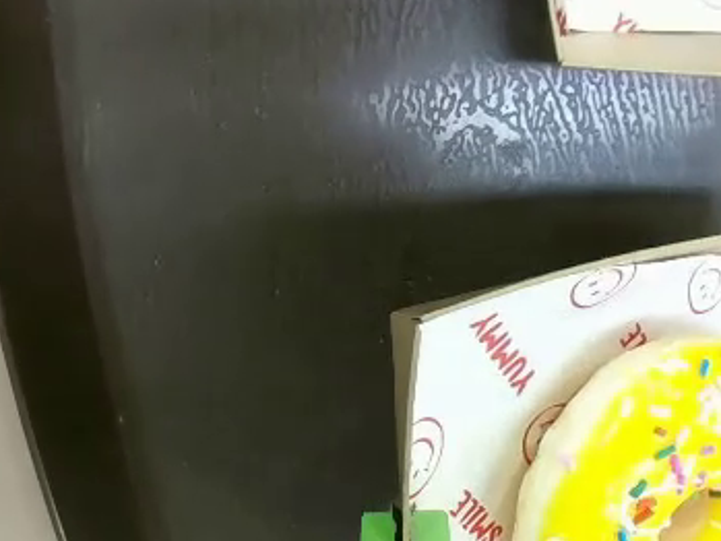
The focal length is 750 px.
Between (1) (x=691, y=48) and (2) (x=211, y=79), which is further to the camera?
(2) (x=211, y=79)

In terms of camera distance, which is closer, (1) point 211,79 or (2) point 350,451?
(1) point 211,79

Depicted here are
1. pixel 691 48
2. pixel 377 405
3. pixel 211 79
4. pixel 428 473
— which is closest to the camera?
pixel 428 473

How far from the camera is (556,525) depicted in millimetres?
149

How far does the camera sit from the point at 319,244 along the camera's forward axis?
0.680 ft

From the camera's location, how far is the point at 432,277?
0.691 ft

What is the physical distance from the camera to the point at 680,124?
0.200m

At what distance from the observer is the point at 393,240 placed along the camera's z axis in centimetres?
20.8

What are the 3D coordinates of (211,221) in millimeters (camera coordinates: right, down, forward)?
(-41, -14, 205)

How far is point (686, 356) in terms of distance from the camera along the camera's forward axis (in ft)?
0.483

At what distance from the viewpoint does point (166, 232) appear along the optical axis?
0.674 ft

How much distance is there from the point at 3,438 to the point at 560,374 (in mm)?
177

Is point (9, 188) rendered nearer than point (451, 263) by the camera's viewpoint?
Yes

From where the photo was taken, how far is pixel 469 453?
15.0 centimetres

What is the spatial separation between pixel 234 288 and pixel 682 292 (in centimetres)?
12.0

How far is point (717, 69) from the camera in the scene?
0.164m

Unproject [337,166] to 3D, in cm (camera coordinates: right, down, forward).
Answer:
(-0.6, -2.8, 20.2)

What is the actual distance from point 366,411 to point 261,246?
5.8 centimetres

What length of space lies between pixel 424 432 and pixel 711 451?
6.8 cm

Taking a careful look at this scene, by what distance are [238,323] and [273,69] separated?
0.236 ft

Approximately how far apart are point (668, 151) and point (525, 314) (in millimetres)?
92

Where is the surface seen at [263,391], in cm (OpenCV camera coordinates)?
(-2.9, 3.5, 21.8)

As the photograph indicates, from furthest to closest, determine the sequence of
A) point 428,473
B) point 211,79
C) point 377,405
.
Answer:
1. point 377,405
2. point 211,79
3. point 428,473
